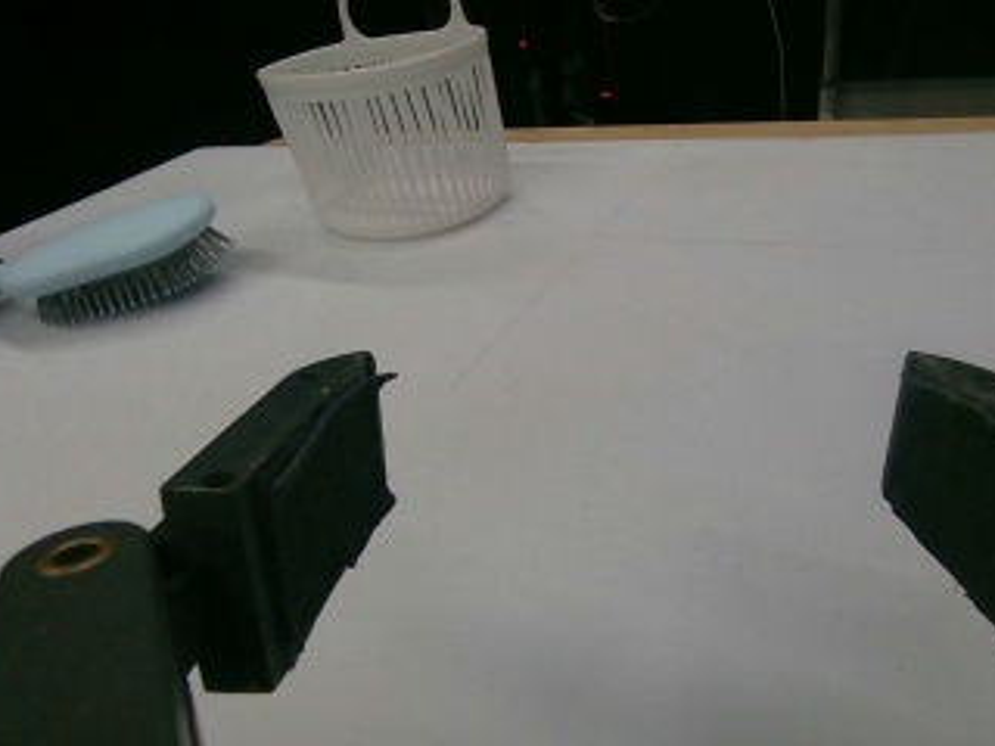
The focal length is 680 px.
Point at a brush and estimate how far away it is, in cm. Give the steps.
Pixel: (113, 268)
Edge pixels: (61, 234), (89, 320)
Size in pixels = √((89 − 61)² + (320 − 234)²) = 90 px
Actual size ≈ 4.7 cm
Depth = focal length × actual size ÷ size in pixels = 680 × 4.7 ÷ 90 = 35.5 cm
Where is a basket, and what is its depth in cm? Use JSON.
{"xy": [380, 101], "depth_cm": 33.5}
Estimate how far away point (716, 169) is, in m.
0.40
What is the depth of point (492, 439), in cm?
23.0
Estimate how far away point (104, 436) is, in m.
0.27
